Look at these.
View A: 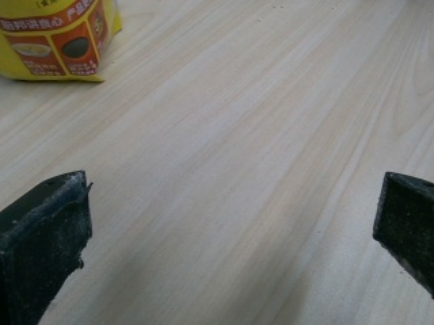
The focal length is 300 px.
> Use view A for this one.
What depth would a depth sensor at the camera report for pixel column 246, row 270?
11.7cm
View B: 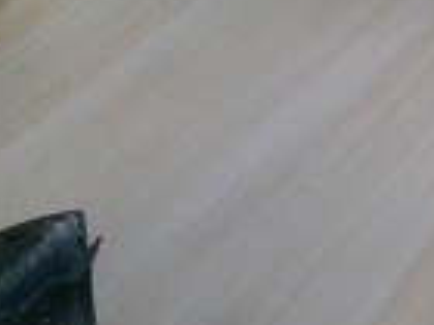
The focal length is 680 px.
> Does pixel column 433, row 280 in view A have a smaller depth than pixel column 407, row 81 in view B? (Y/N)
Y
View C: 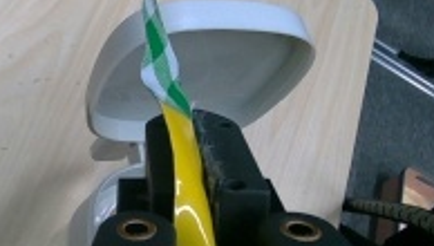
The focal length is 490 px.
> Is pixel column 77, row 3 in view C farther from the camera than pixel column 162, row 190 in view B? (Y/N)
Y
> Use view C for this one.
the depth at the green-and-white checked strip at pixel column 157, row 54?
11.1cm
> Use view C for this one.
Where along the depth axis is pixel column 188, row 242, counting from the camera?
8.1cm
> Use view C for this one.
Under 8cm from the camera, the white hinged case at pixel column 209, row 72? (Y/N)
N
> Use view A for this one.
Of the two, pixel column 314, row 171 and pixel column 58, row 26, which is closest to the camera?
pixel column 58, row 26
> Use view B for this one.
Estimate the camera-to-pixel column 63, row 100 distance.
15.6cm
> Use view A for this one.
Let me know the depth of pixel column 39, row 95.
14.8cm
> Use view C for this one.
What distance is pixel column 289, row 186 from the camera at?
35.5cm
